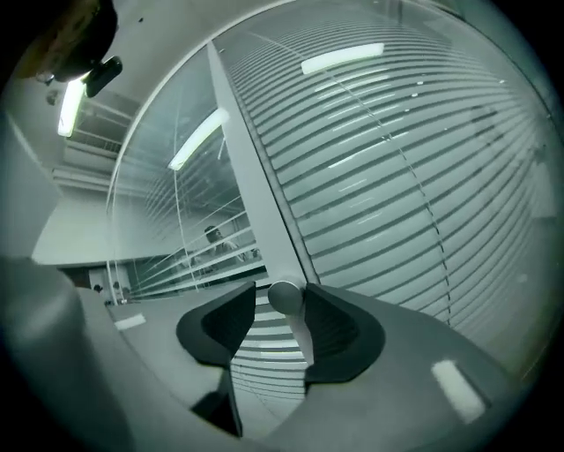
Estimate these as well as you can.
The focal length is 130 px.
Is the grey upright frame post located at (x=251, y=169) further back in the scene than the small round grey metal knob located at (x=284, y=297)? yes
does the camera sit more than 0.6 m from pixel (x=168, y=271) no
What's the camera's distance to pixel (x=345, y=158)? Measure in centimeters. 13.2 cm
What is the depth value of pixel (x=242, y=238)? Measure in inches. 7.1 in
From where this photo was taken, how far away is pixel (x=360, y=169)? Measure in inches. 5.0 in
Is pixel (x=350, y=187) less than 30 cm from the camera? yes
